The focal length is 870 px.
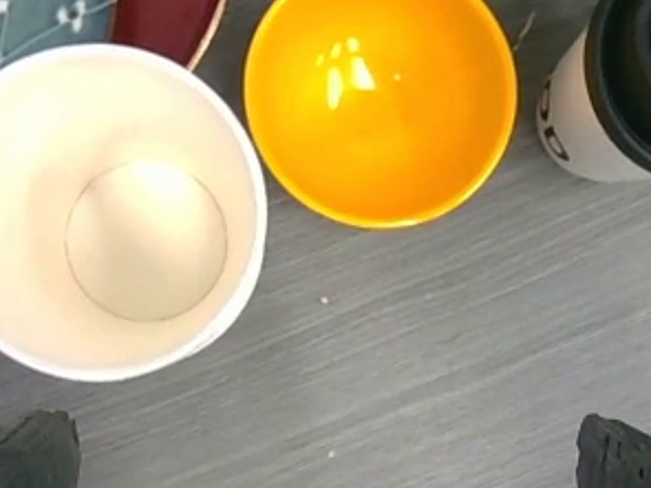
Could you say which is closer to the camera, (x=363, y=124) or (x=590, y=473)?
(x=590, y=473)

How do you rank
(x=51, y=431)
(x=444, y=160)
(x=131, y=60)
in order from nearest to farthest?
(x=51, y=431)
(x=131, y=60)
(x=444, y=160)

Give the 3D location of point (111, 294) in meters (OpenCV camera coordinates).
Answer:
(-0.082, 0.020, 0.333)

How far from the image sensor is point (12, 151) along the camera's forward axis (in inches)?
10.20

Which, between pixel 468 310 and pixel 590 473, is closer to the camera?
pixel 590 473

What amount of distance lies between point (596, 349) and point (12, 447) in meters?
0.35

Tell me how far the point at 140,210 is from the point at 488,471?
0.21 meters

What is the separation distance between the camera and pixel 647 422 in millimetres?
420

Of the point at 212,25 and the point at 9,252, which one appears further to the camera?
the point at 212,25

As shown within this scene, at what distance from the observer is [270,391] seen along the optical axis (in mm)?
407

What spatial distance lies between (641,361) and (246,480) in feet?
0.66

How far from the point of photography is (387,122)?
39.8cm

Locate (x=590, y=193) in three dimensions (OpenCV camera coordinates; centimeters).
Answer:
(12.9, -2.4, 42.4)

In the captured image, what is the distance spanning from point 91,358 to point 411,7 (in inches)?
8.35

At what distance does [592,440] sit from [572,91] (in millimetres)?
239

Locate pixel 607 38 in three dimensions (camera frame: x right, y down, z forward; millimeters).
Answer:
(100, -72, 312)

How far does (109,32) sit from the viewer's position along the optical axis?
381 mm

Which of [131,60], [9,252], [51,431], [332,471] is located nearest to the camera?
[51,431]

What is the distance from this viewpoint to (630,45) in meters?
0.30

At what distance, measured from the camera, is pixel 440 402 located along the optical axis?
0.41 metres

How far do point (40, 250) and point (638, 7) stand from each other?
223mm

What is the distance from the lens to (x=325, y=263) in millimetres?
413

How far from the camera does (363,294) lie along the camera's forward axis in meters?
0.41
